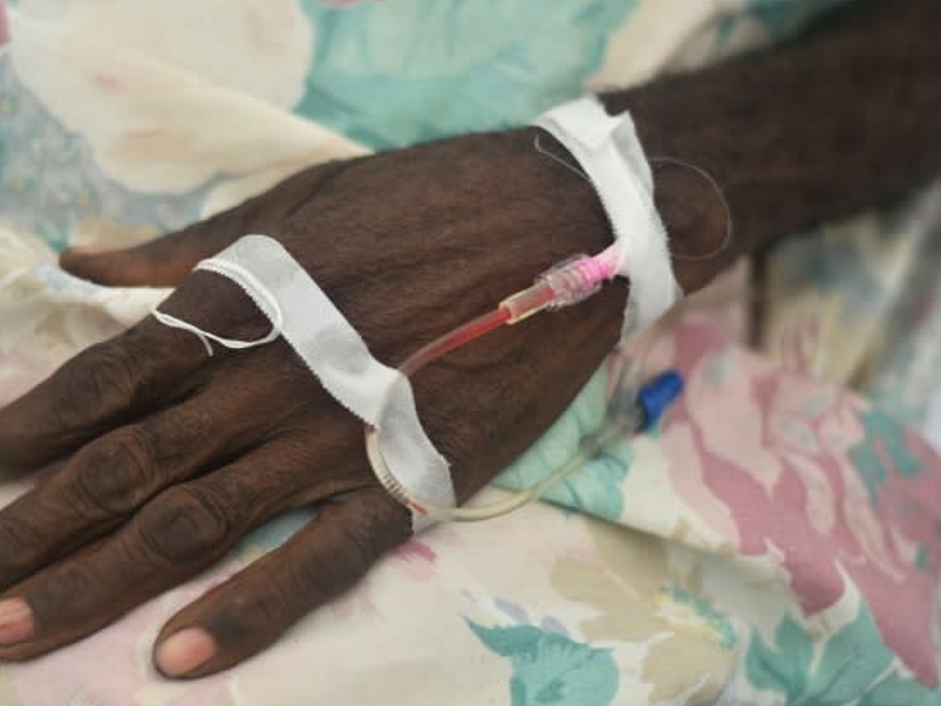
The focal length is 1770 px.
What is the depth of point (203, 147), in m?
0.424
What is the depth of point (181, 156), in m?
0.425
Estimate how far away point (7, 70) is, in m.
0.421
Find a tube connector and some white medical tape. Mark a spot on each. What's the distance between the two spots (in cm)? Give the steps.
Tube connector: at (563, 285), depth ≈ 39.8 cm
White medical tape: at (333, 358), depth ≈ 38.2 cm
Offset across the image ≈ 5.4 cm
Depth offset = 39.8 - 38.2 = 1.6 cm
Straight-line distance = sqrt(offset across the image^2 + depth offset^2) = sqrt(5.4^2 + 1.6^2) = 5.6 cm
